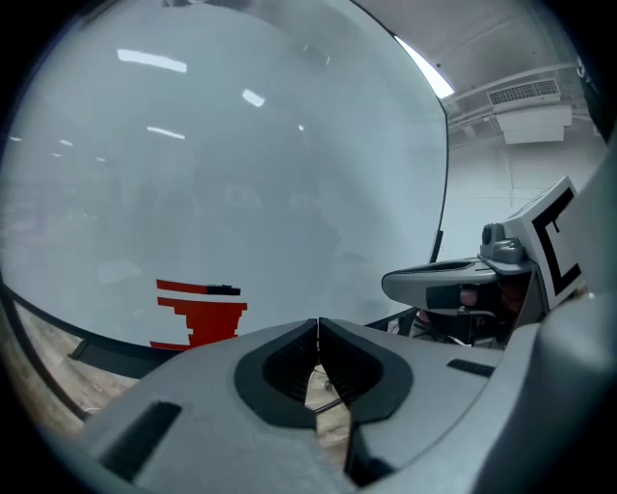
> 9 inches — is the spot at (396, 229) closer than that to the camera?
nope
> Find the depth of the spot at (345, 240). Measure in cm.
about 21.9 centimeters
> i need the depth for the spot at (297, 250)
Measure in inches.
about 7.2 inches
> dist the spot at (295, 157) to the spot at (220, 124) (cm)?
about 8.8 centimeters
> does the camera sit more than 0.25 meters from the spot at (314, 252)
nope
